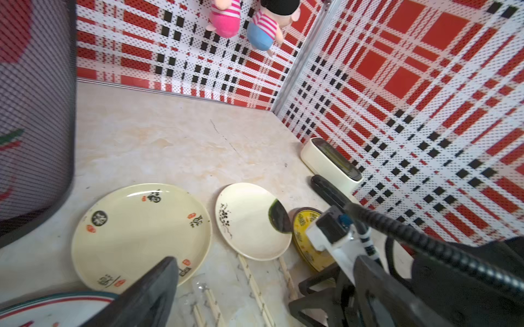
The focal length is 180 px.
[INFO] the white plate @ (148, 221) separation from fingertips: 23.0 cm
[INFO] forward distance from fingertips along the tool axis to the yellow plate @ (319, 259): 17.2 cm
[INFO] the yellow plate @ (319, 259) lateral position vs fingertips: 10.4 cm to the right
